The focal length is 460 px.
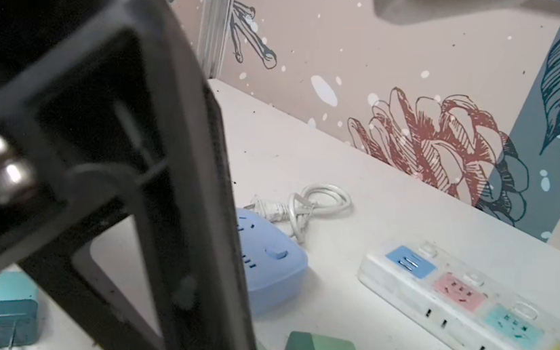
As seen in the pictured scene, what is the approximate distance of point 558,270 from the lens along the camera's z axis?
1.845 ft

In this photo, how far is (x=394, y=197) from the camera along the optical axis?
62.8 cm

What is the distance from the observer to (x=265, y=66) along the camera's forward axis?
0.890m

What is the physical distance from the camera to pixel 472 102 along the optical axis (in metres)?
0.685

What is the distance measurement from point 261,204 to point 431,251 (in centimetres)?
17.0

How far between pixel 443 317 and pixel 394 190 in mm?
259

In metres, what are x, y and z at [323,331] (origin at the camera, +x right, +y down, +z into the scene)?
(0.030, 0.117, 0.380)

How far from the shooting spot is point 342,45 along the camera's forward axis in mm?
786

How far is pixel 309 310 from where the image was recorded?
1.302ft

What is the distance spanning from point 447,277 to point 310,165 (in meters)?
0.259

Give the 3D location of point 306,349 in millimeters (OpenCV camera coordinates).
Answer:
(14, 111, 321)

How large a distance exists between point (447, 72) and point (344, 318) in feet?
1.388

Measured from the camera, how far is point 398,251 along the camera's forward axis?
0.452 metres

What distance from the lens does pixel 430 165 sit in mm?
729

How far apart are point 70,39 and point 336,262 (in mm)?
439

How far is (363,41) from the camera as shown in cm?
76.5

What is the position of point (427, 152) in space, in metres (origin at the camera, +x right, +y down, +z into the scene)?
(0.207, -0.032, 0.730)
